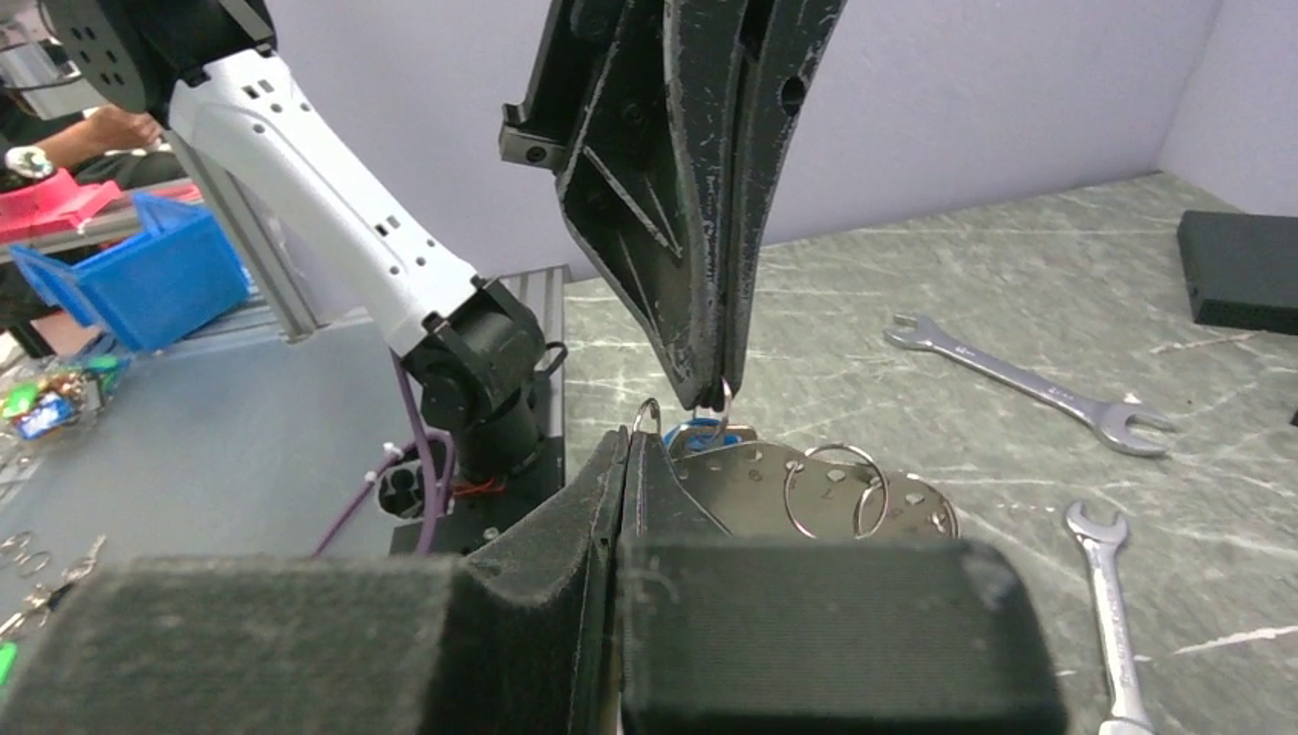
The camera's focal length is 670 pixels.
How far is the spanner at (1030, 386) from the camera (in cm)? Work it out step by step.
Actual size ~ 19.4 cm
Edges: (887, 328), (1126, 426)
Size in the image = sqrt((1126 - 887)**2 + (426 - 328)**2) = 258 px
Depth = focal length * actual size / size in the image = 670 * 19.4 / 258 = 50.4 cm
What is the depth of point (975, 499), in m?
0.446
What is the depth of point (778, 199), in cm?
74.2
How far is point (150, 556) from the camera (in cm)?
51.1
